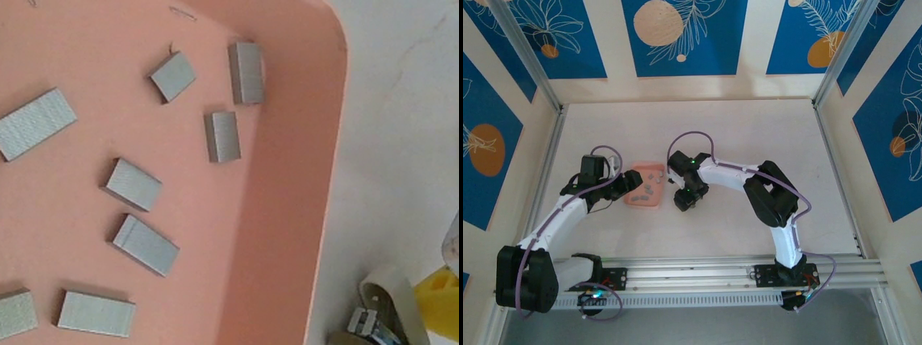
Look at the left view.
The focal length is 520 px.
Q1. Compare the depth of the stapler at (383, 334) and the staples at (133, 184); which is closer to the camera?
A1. staples

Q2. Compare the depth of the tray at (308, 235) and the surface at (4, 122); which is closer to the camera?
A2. surface at (4, 122)

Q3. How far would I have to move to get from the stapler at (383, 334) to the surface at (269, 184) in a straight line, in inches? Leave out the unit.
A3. 4.1

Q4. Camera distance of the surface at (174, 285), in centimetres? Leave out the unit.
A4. 20.2

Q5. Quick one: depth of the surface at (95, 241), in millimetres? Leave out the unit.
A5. 183

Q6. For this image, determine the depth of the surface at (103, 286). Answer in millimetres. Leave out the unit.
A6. 184

